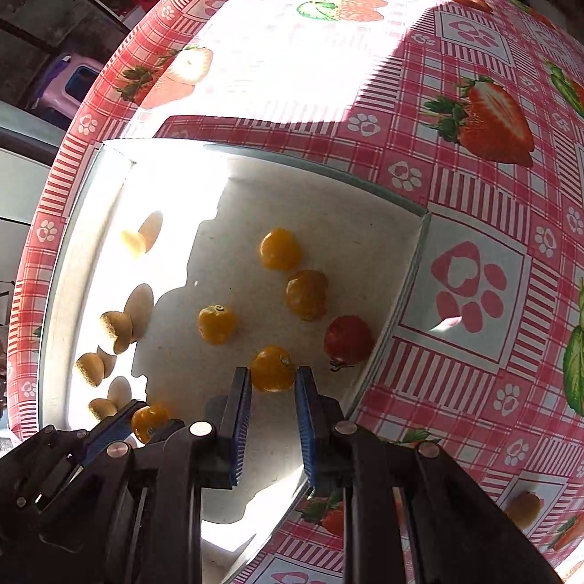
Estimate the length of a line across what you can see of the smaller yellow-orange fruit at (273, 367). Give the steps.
Real size ≈ 2.2 cm
Edges: (273, 345), (273, 392)
Size in pixels = 392 - 345 = 47 px
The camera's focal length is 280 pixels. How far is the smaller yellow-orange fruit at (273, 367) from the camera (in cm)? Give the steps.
Distance = focal length * real size / size in pixels = 280 * 2.2 / 47 = 13.1 cm
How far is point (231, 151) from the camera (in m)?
0.117
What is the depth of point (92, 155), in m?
0.168
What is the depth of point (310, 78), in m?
0.139
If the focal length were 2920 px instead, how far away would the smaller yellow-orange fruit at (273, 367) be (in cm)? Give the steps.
Distance = focal length * real size / size in pixels = 2920 * 2.2 / 47 = 136.7 cm
